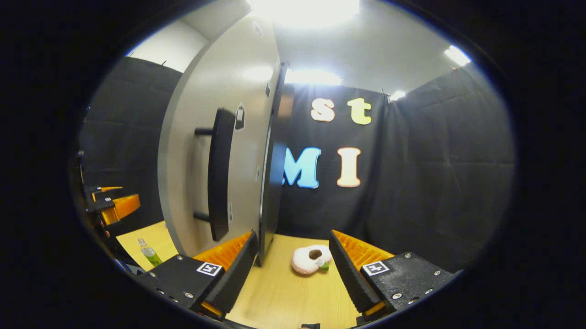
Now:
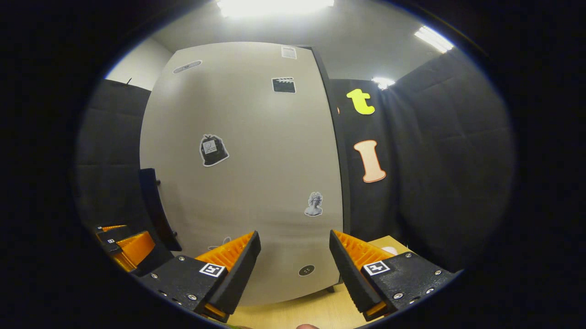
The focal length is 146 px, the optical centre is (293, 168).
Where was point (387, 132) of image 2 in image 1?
[375, 144]
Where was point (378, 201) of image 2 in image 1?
[346, 206]
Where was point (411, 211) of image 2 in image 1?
[376, 225]
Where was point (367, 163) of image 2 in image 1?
[345, 168]
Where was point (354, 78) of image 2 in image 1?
[361, 88]
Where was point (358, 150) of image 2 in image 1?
[340, 155]
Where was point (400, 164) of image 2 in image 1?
[378, 177]
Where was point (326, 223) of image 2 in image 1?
[247, 191]
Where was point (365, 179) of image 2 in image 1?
[338, 182]
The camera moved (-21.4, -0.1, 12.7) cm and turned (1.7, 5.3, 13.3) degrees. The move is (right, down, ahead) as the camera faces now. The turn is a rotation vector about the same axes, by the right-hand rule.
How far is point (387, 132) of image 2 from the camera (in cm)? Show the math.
In image 1: (375, 144)
Lens distortion: too large to triangulate
Estimated depth ≈ 86.9 cm
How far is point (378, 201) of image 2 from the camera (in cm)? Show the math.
In image 1: (346, 206)
Lens distortion: too large to triangulate
Estimated depth ≈ 78.8 cm
